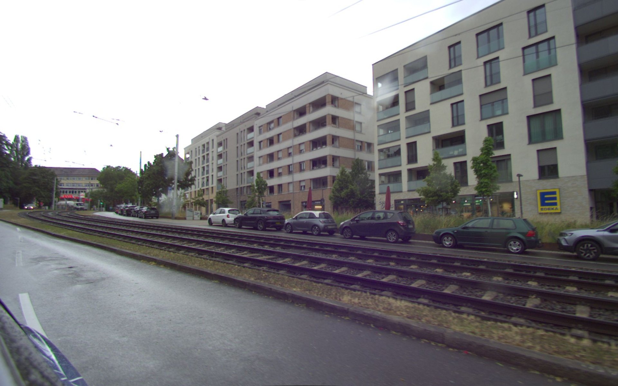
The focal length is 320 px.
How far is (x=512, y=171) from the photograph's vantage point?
2692 cm

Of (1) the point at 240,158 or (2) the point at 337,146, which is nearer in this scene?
(2) the point at 337,146

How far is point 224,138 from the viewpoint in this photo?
240 feet

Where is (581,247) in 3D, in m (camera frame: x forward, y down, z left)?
(11.44, 1.92, -9.88)

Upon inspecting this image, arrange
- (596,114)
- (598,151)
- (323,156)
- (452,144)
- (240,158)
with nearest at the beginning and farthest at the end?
(598,151)
(596,114)
(452,144)
(323,156)
(240,158)

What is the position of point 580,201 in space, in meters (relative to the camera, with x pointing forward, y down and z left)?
(23.44, 0.69, -20.16)

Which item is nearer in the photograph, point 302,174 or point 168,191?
point 168,191

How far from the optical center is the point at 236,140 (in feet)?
226

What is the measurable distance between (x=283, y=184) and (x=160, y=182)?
744 inches

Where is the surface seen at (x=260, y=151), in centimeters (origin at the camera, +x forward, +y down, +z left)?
(6026, -728, 819)

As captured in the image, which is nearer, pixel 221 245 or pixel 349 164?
pixel 221 245

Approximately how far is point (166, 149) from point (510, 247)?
41627 millimetres

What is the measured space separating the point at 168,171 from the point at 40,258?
118ft

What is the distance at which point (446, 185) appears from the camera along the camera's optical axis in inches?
914

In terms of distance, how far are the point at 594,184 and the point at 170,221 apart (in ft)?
133

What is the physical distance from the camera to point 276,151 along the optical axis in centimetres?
5602

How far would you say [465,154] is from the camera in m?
30.0

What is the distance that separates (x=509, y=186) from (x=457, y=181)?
241 inches

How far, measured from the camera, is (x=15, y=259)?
859 centimetres

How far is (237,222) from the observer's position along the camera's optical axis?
24.4 meters

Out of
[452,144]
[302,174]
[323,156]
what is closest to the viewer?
[452,144]

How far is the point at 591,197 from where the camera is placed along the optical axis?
2323 cm

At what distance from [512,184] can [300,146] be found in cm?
3061
